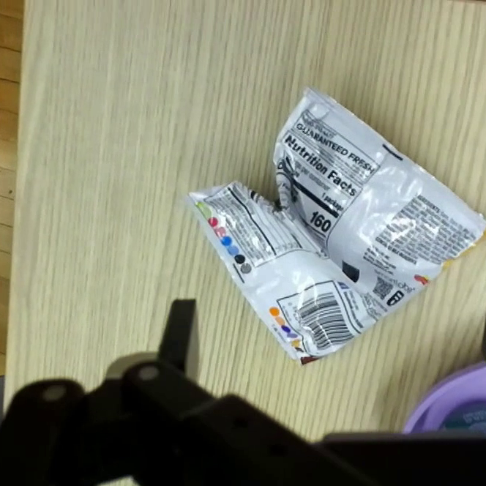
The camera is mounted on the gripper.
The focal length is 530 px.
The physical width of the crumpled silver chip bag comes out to 0.110 m.
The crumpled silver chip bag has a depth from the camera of 0.269 m.
